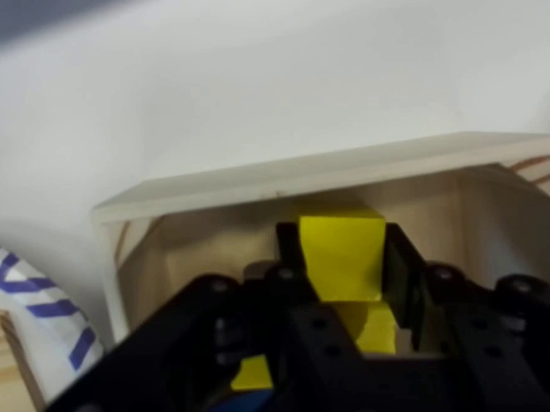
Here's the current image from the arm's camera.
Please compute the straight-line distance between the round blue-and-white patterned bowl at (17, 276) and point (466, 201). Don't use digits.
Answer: Sixteen centimetres
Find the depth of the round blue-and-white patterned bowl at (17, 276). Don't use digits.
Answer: Fifteen centimetres
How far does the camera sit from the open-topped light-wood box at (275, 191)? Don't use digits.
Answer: Thirteen centimetres
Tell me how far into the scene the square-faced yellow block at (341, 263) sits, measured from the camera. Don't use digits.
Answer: Sixteen centimetres
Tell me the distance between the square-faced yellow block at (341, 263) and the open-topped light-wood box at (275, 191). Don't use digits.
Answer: Five centimetres
